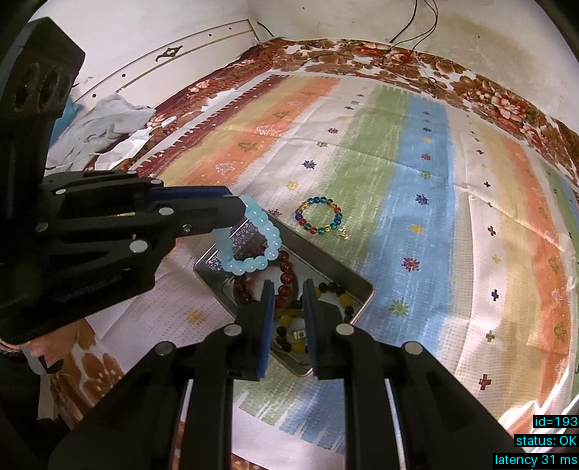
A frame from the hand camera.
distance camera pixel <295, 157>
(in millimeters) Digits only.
373
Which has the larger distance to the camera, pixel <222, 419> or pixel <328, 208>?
pixel <328, 208>
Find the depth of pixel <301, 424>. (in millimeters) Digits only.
159
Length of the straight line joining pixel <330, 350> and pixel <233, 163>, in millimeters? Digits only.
368
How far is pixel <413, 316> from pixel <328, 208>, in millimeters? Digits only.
180
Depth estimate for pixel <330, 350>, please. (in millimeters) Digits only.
71
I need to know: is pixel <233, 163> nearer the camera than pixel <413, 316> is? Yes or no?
no
